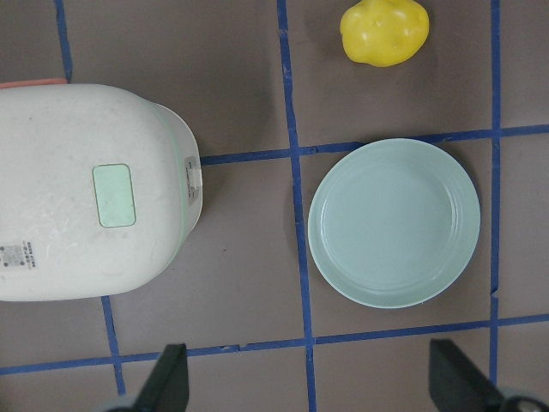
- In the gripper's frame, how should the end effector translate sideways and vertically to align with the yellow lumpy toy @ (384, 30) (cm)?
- The alignment correction needed for the yellow lumpy toy @ (384, 30) in the tool frame is 9.7 centimeters right and 21.3 centimeters up.
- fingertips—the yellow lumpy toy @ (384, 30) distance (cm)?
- Around 35.1 centimeters to the yellow lumpy toy @ (384, 30).
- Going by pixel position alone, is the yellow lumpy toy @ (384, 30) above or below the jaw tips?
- In the picture, the yellow lumpy toy @ (384, 30) is above the jaw tips.
